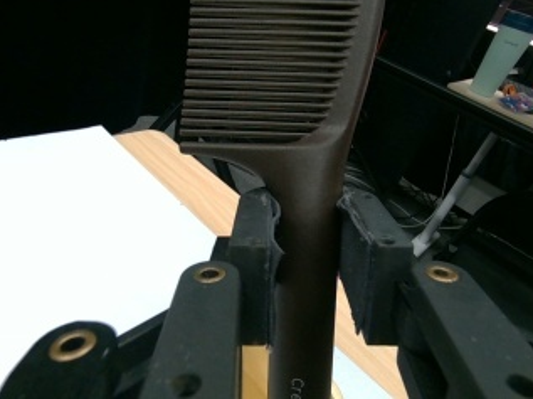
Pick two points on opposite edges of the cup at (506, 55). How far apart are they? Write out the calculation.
Actual span ~ 7.5 cm
Endpoints: (490, 47), (517, 61)
Span in pixels = sqrt((517 - 490)**2 + (61 - 47)**2) = 30 px
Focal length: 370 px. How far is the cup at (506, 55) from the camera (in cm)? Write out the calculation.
Depth = focal length * actual span / span in pixels = 370 * 7.5 / 30 = 92.5 cm
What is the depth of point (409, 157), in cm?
147.8
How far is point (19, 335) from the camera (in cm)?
27.0
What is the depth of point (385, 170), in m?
1.65
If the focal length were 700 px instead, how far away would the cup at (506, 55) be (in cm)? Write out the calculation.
Depth = focal length * actual span / span in pixels = 700 * 7.5 / 30 = 175.0 cm
